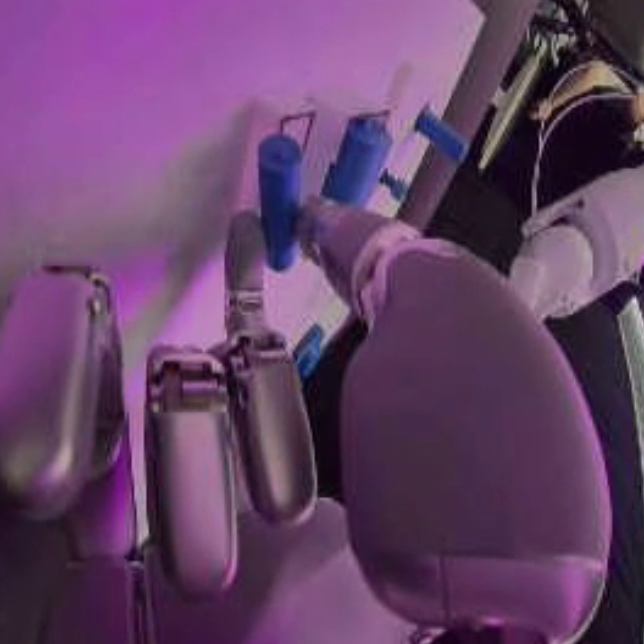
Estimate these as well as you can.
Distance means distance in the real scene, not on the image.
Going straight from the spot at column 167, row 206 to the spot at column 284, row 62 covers 5.6 cm.
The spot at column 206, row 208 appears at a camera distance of 11.1 cm.
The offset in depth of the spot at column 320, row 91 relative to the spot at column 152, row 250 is 2.5 cm.
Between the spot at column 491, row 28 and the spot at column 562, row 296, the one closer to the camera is the spot at column 491, row 28.
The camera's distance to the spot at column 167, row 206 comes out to 9.5 cm.
